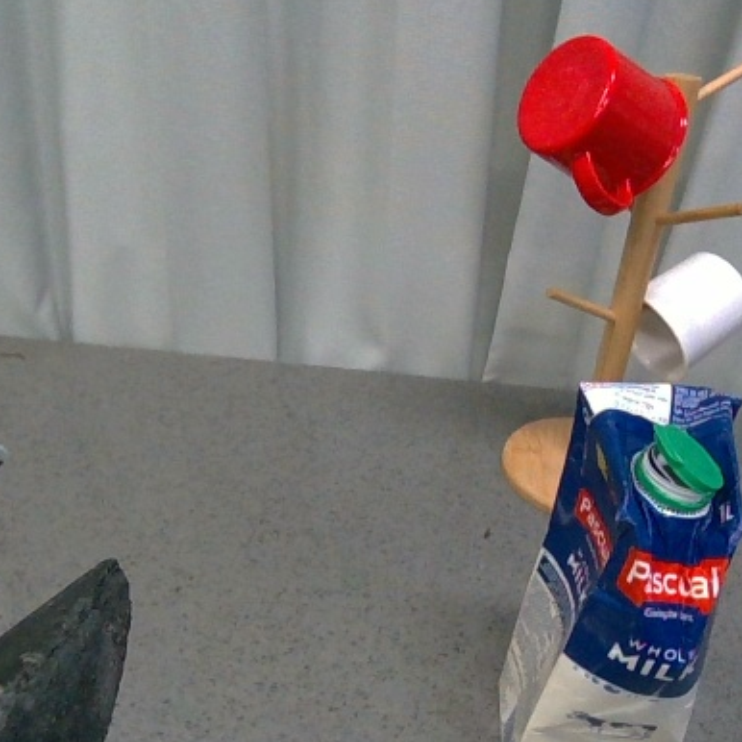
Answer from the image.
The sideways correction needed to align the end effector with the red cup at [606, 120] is 11.2 cm to the right.
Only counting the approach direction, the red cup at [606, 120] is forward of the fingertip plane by 35.0 cm.
